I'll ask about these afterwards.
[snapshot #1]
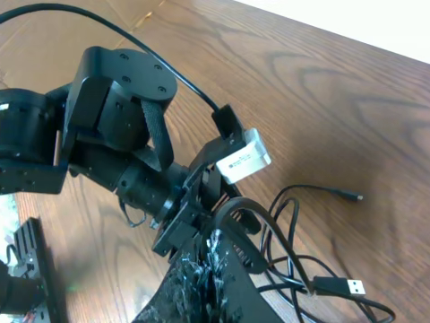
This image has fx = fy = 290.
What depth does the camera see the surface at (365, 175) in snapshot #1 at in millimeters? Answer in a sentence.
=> Along the camera's viewing axis, the surface at (365, 175) in snapshot #1 is 411 mm out.
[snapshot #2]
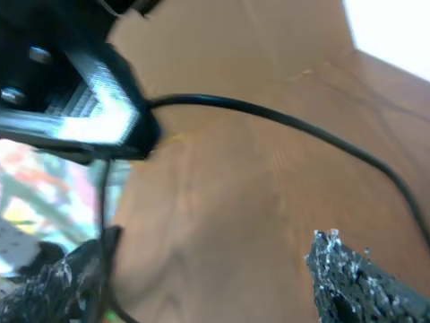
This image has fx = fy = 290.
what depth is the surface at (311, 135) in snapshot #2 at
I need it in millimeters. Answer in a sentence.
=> Measured from the camera, the surface at (311, 135) in snapshot #2 is 632 mm away.
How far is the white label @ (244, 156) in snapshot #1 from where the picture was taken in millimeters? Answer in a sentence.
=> Relative to the camera, the white label @ (244, 156) in snapshot #1 sits at a depth of 239 mm.
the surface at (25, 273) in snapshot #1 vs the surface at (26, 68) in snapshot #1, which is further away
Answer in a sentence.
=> Measured from the camera, the farther of the surface at (25, 273) in snapshot #1 and the surface at (26, 68) in snapshot #1 is the surface at (26, 68) in snapshot #1.
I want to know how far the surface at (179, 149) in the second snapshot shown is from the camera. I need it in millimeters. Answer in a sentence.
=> The surface at (179, 149) in the second snapshot shown appears at a camera distance of 921 mm.
